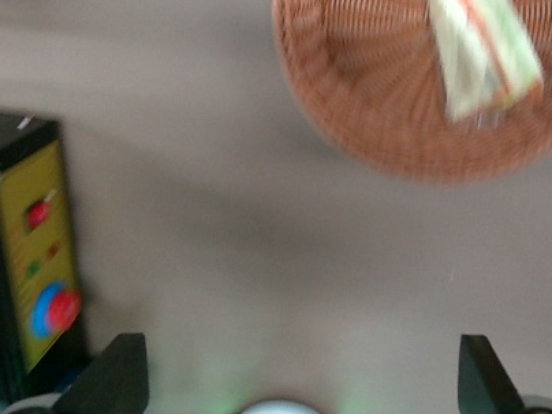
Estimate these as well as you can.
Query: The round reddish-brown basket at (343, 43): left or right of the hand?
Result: right
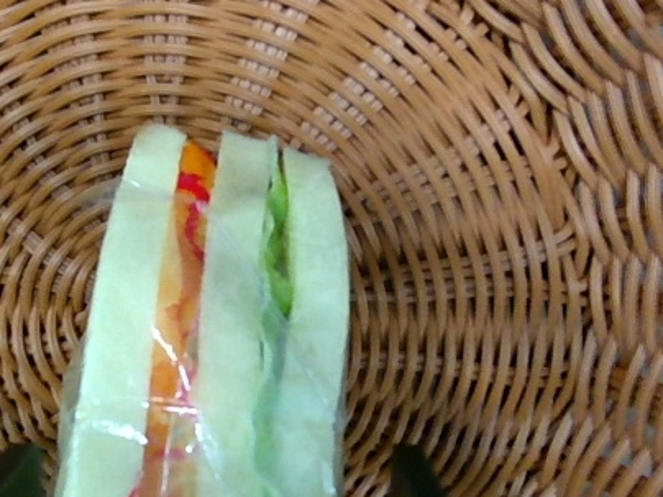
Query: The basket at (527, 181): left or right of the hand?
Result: right
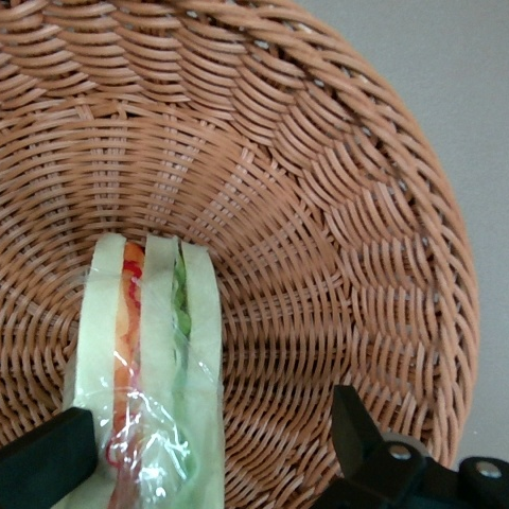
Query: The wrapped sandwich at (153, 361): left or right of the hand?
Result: left
